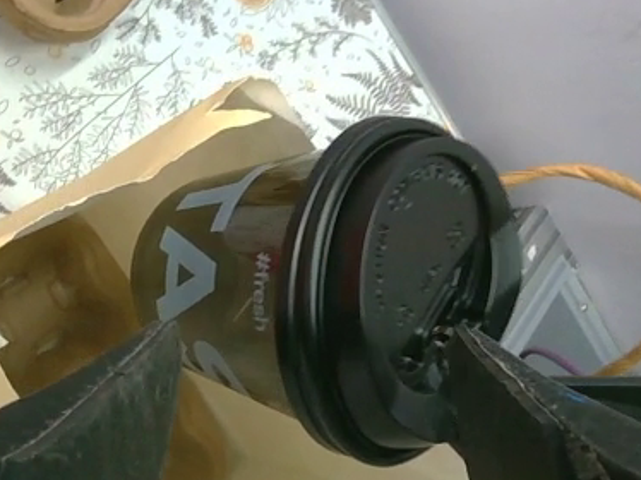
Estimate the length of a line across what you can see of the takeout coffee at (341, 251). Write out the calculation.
Actual size: about 8.4 cm
Edge pixels: (257, 400), (416, 120)
Size in the image = sqrt((416 - 257)^2 + (400 - 120)^2) = 322 px
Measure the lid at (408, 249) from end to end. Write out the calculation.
Actual size: about 8.2 cm
Edge pixels: (324, 443), (456, 140)
Size in the image = sqrt((456 - 324)^2 + (443 - 140)^2) = 331 px
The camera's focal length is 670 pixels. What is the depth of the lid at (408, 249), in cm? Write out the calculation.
Distance = focal length * actual size / size in the image = 670 * 8.2 / 331 = 16.6 cm
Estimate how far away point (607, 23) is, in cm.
55.8
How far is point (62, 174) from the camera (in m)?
0.444
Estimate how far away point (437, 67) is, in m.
0.684
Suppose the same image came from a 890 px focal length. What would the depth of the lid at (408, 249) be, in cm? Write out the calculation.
Distance = focal length * actual size / size in the image = 890 * 8.2 / 331 = 22.0 cm
